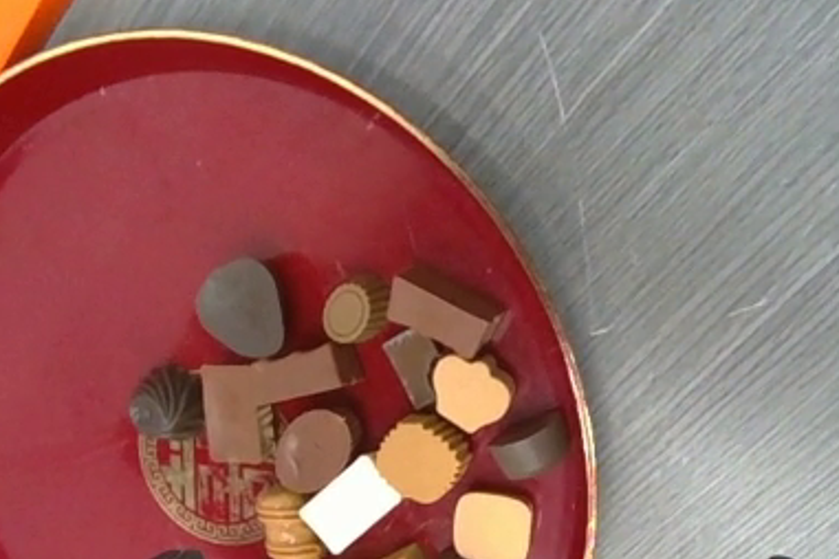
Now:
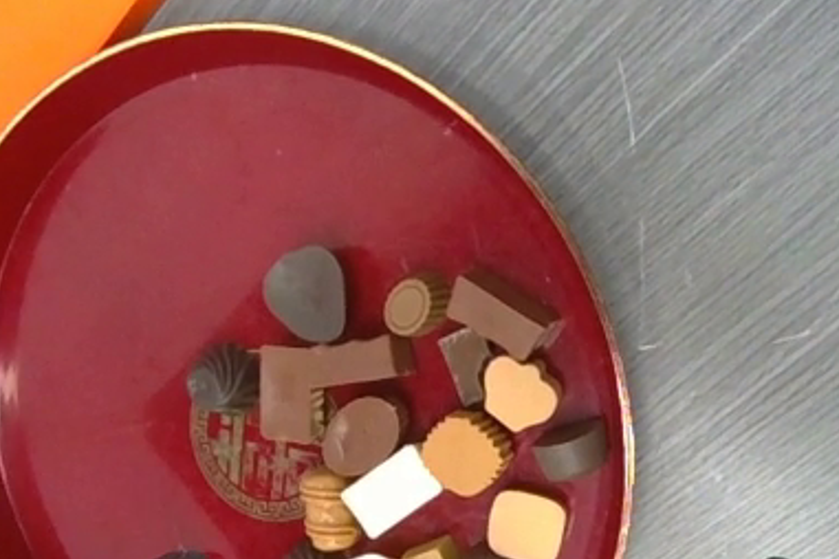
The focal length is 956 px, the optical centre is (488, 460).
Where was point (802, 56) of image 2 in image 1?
[730, 13]
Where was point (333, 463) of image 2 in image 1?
[288, 480]
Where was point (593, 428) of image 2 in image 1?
[551, 420]
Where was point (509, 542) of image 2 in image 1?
[476, 545]
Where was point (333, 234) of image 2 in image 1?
[262, 244]
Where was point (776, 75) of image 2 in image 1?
[705, 36]
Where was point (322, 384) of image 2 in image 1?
[268, 400]
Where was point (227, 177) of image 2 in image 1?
[149, 193]
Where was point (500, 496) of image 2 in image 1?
[463, 499]
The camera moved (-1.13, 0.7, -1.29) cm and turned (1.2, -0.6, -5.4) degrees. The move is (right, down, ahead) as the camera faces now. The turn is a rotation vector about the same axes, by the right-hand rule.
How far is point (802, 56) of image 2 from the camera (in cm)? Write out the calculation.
In image 1: (730, 13)
Lens distortion: small
Without the rotation = (730, 13) rotated by (-1.2, 0.6, 5.4) degrees = (778, 61)
Disparity in x = 778 - 802 = -24 px
Pixels from centre = 778 - 488 = 290 px
Depth = (focal length · move right - pixels from centre · move ahead) / disparity = (956 · (-1.13) - 290 · (-1.29)) / (-24) = (-1080.28 - (-374.1)) / (-24) = -706.18 / (-24) = 29.4 cm
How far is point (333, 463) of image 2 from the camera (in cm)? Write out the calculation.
In image 1: (288, 480)
Lens distortion: small
Without the rotation = (288, 480) rotated by (-1.2, 0.6, 5.4) degrees = (296, 482)
Disparity in x = 296 - 333 = -37 px
Pixels from centre = 296 - 488 = -192 px
Depth = (focal length · move right - pixels from centre · move ahead) / disparity = (956 · (-1.13) - (-192) · (-1.29)) / (-37) = (-1080.28 - 247.68) / (-37) = -1327.96 / (-37) = 35.9 cm
